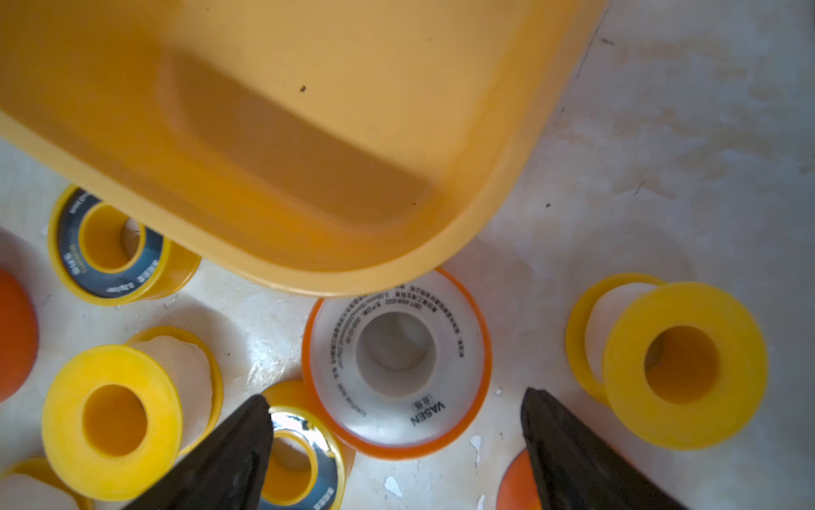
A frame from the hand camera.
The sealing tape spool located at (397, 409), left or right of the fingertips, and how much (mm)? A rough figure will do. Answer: left 1 millimeter
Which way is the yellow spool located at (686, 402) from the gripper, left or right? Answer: right
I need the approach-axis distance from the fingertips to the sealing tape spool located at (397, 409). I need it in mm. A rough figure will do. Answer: about 10 millimeters
